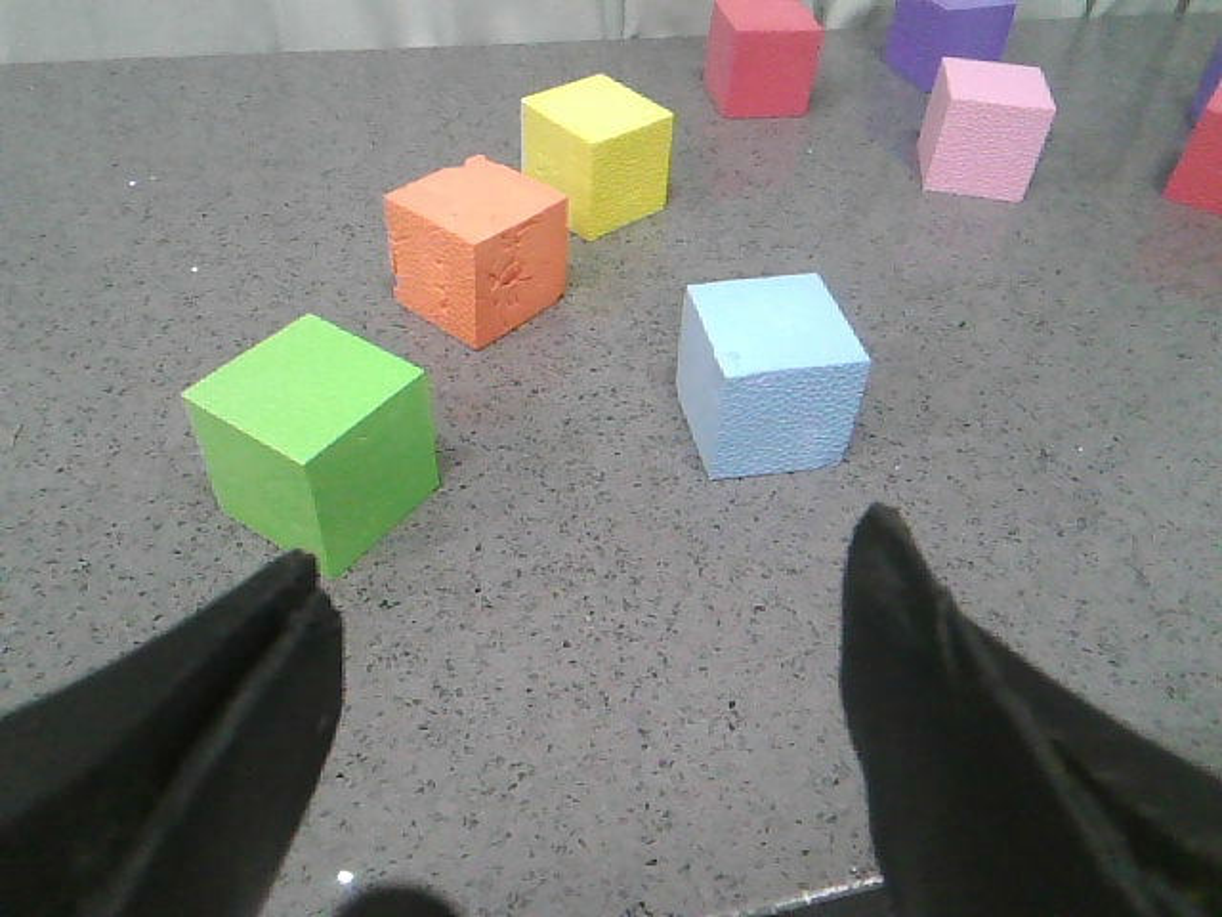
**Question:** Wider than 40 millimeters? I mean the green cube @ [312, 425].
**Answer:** Yes

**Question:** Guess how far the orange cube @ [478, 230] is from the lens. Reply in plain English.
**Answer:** Roughly 417 millimeters from the viewpoint.

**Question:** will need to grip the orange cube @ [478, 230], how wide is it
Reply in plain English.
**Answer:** I'd say 84 millimeters.

